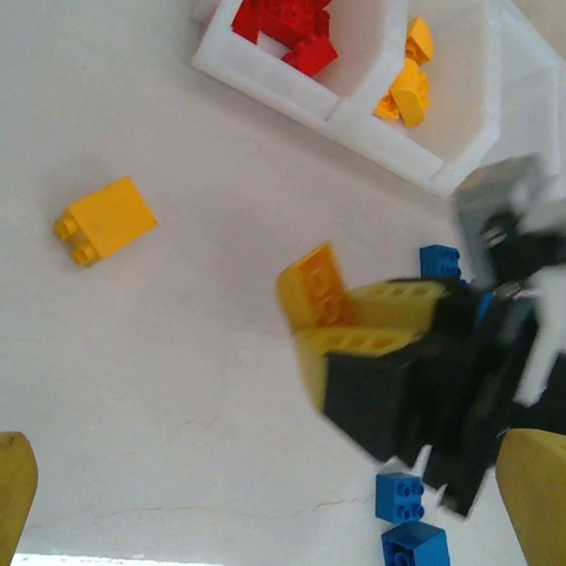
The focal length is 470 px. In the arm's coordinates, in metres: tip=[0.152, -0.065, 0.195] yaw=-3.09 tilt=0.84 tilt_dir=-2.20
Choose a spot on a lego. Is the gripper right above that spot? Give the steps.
Lego: at (400, 492)
Going straight down, the gripper lands at: (64, 398)
Error right in the picture: about 0.237 m
Error up in the picture: about -0.080 m
Picture right, in the arm's axes = (cos(yaw), sin(yaw)) = (cos(-3.09), sin(-3.09)) = (-0.999, -0.052)
Picture up, in the arm's axes = (-sin(yaw), cos(yaw)) = (0.052, -0.999)
Move = error right * picture right + error up * picture up = 0.237 * (-0.999, -0.052) + (-0.080) * (0.052, -0.999) = (-0.241, 0.068) m
Goal = tip + move = (0.152, -0.065) + (-0.241, 0.068) = (-0.089, 0.003) m
Length of the move = sqrt((-0.241)^2 + 0.068^2) = 0.250 m
Lined up (within 0.02 m)? 0.250 >= 0.02, so no
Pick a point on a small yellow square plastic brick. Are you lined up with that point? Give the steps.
Small yellow square plastic brick: at (111, 217)
Going straight down, the gripper lands at: (64, 398)
Error right in the picture: about 0.012 m
Error up in the picture: about 0.094 m
Picture right, in the arm's axes = (cos(yaw), sin(yaw)) = (cos(-3.09), sin(-3.09)) = (-0.999, -0.052)
Picture up, in the arm's axes = (-sin(yaw), cos(yaw)) = (0.052, -0.999)
Move = error right * picture right + error up * picture up = 0.012 * (-0.999, -0.052) + 0.094 * (0.052, -0.999) = (-0.007, -0.095) m
Goal = tip + move = (0.152, -0.065) + (-0.007, -0.095) = (0.145, -0.160) m
Length of the move = sqrt((-0.007)^2 + (-0.095)^2) = 0.095 m
Lined up (within 0.02 m)? 0.095 >= 0.02, so no
